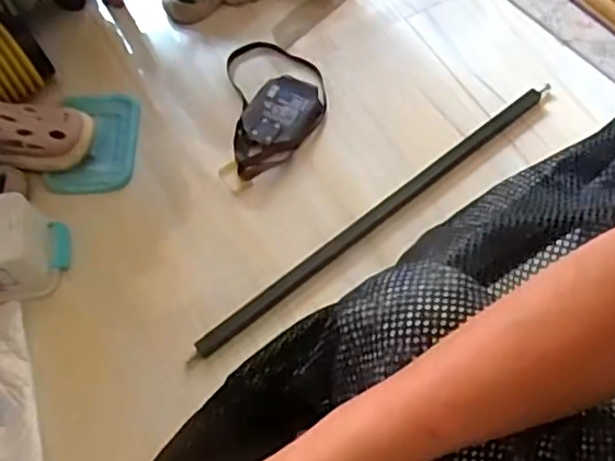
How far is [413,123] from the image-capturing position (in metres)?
1.03

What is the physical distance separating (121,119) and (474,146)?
21.84 inches

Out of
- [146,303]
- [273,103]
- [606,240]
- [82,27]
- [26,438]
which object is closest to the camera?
[606,240]

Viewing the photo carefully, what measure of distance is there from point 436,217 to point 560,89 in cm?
32.6

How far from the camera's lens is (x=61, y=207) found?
1010 mm

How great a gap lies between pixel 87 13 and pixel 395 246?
2.356 feet

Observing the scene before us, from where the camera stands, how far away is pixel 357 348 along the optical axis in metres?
0.39

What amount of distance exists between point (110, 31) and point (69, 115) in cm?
27.9

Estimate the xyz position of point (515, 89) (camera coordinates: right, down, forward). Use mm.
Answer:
(343, -233, 1060)

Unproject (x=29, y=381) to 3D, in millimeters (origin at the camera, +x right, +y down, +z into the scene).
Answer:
(-351, 192, 880)

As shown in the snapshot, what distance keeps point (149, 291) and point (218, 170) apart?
0.21 m

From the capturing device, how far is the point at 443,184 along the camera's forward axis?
975mm

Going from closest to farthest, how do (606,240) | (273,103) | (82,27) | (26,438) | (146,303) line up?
(606,240) < (26,438) < (146,303) < (273,103) < (82,27)

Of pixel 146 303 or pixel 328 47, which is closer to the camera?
pixel 146 303

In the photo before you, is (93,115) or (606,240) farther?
(93,115)

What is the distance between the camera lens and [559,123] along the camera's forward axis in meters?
1.03

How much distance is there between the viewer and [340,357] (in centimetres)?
40.0

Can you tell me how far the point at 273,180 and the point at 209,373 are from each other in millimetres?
304

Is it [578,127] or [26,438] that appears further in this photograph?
[578,127]

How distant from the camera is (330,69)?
3.561ft

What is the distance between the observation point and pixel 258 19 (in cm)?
117.2

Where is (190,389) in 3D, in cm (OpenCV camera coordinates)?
(-14.9, 20.4, 86.9)

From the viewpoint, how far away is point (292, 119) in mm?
1044
